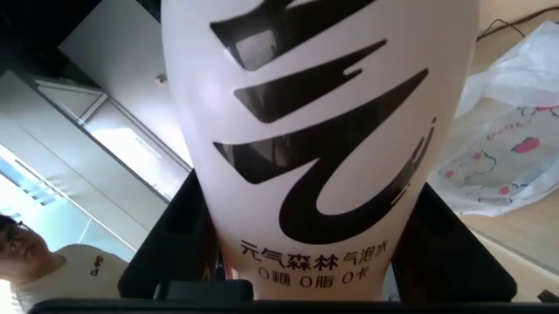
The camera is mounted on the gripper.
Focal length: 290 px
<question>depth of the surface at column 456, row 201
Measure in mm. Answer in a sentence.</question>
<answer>Relative to the camera, the surface at column 456, row 201 sits at a depth of 352mm.</answer>
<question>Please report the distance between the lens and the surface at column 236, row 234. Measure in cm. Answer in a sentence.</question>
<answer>In this image, the depth of the surface at column 236, row 234 is roughly 7.6cm.</answer>
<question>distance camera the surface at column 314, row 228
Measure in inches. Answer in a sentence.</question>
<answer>The camera is separated from the surface at column 314, row 228 by 2.7in.</answer>
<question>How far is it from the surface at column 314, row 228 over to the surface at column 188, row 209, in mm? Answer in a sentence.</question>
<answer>The segment joining the surface at column 314, row 228 and the surface at column 188, row 209 has a length of 42mm.</answer>
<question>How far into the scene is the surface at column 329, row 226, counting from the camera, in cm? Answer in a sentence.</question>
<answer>Along the camera's viewing axis, the surface at column 329, row 226 is 6.7cm out.</answer>
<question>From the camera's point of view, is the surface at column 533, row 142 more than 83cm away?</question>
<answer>no</answer>
